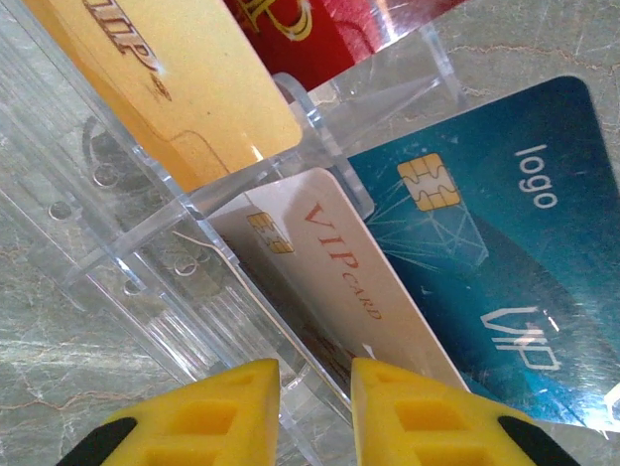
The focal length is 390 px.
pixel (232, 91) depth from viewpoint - 6.4 cm.
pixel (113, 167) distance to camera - 13.8 cm.
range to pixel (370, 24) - 6.3 cm.
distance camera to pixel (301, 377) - 18.0 cm.
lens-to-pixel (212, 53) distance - 6.1 cm.
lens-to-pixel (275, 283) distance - 10.4 cm.
